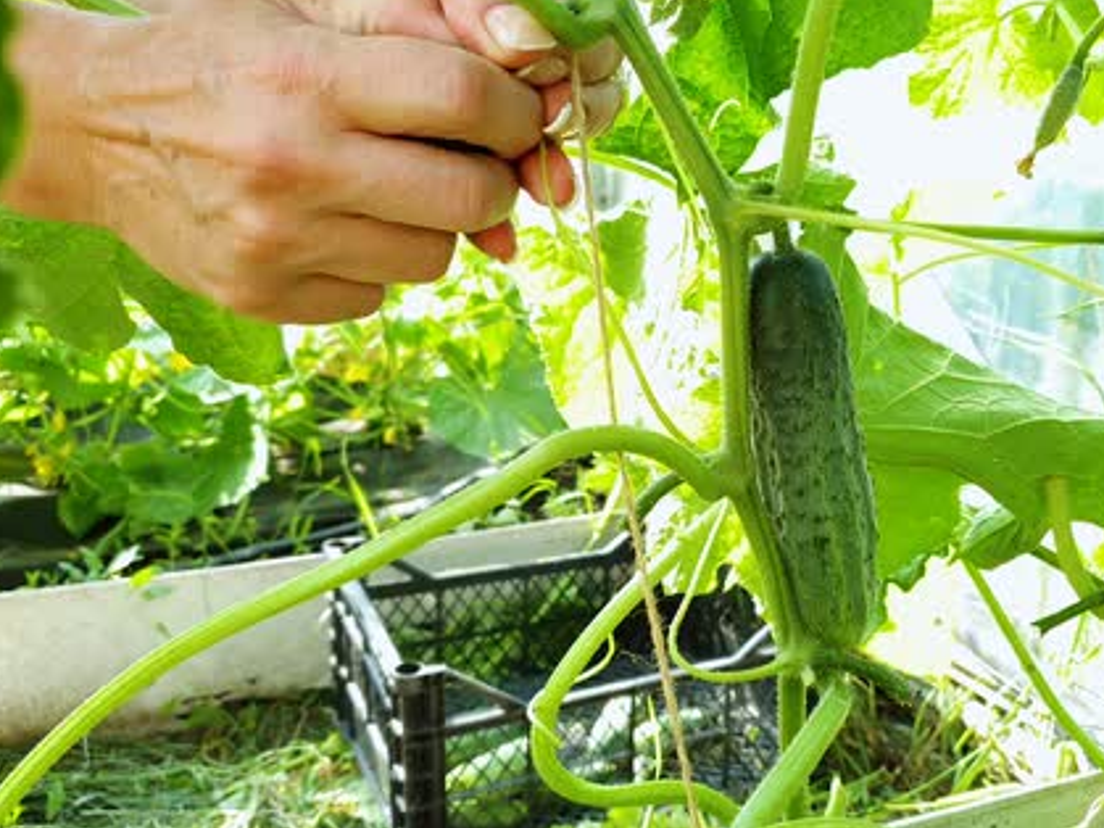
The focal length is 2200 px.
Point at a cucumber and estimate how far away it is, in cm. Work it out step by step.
Position in the image: (812, 449)
Edge pixels: (781, 254), (839, 644)
Span in the image = √((839 − 781)² + (644 − 254)²) = 394 px
Physical span ≈ 11.0 cm
Depth = focal length × physical span ÷ span in the image = 2200 × 11.0 ÷ 394 = 61.4 cm
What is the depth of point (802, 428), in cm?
61.0
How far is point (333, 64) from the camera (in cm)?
56.1
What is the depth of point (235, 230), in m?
0.591
